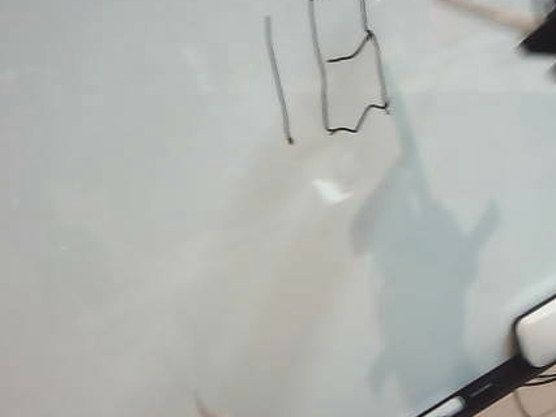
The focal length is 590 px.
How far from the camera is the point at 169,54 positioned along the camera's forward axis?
48.0 cm

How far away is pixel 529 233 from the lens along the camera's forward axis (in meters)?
0.65

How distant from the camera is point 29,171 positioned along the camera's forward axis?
1.517 feet

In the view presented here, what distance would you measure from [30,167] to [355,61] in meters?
0.29

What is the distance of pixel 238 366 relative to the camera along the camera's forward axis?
560 millimetres

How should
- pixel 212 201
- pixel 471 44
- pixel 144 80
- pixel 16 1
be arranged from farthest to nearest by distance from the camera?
pixel 471 44, pixel 212 201, pixel 144 80, pixel 16 1

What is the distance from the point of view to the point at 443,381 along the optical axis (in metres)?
0.65

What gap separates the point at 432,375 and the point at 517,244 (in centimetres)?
17.3

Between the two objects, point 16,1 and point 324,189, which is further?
point 324,189

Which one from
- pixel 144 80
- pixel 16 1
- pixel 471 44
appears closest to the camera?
pixel 16 1

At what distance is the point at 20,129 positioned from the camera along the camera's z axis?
17.87 inches

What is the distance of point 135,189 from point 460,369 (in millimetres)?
410

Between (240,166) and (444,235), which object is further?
(444,235)

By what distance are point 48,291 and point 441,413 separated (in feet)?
1.40

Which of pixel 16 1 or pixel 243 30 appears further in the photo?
pixel 243 30

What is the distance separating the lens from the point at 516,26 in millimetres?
442

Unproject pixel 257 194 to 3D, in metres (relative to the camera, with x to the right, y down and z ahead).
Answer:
(-0.018, -0.012, 0.531)

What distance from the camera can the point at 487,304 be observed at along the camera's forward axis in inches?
25.63

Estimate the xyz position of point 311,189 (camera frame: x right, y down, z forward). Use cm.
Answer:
(3.1, -1.8, 54.8)

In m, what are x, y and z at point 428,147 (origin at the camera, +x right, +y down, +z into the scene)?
(0.150, -0.060, 0.583)

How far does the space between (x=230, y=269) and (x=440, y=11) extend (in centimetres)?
31.2

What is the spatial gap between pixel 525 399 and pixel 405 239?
1168 millimetres

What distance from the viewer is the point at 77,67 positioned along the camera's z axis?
45.9 cm
